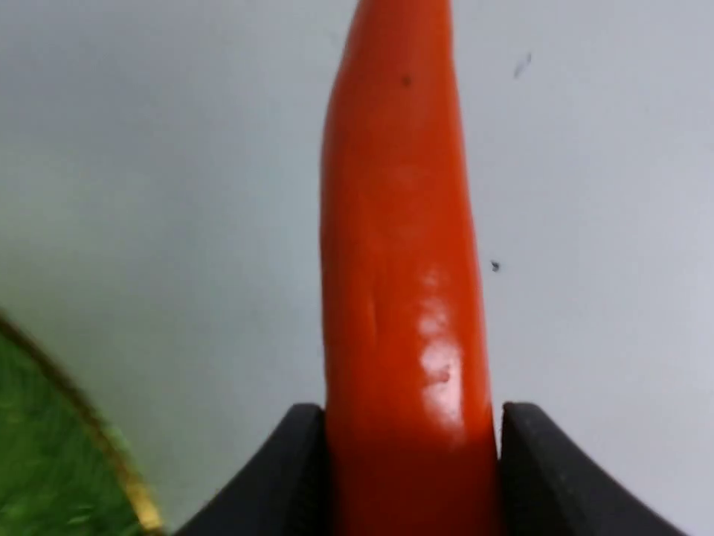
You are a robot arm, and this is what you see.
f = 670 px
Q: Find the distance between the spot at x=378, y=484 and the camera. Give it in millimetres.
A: 94 mm
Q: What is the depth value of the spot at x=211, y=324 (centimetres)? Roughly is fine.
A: 19 cm
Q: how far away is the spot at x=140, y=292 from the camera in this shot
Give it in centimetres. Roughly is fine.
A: 19 cm
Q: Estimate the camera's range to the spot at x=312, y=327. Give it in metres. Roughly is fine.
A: 0.19 m
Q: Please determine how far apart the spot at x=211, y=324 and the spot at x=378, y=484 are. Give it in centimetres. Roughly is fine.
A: 11 cm
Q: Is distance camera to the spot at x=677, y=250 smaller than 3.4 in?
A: No
